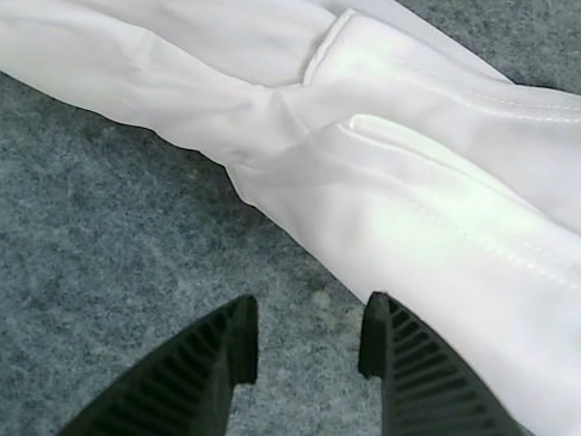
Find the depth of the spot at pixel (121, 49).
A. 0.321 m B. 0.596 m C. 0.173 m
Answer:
C
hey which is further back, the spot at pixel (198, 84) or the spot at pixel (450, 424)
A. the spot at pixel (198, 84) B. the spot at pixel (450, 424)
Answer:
A
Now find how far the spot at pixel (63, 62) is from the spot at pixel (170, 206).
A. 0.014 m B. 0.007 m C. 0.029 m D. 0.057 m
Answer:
D
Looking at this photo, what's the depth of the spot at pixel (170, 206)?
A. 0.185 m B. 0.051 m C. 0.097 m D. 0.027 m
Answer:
A
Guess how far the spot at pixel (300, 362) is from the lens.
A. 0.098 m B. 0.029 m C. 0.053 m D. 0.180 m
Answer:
D
